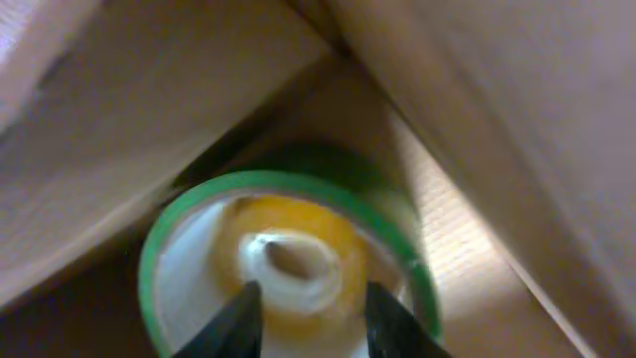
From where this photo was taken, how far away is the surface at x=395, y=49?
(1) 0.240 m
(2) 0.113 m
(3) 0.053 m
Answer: (2) 0.113 m
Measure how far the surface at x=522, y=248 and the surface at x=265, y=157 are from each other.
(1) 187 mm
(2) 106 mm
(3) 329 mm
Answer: (2) 106 mm
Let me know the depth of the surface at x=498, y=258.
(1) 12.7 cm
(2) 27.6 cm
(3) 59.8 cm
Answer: (1) 12.7 cm
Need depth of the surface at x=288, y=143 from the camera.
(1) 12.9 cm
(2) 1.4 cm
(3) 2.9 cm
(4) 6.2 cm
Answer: (1) 12.9 cm
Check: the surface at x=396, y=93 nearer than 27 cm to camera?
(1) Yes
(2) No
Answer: (1) Yes
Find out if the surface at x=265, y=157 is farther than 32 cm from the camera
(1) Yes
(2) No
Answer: (2) No
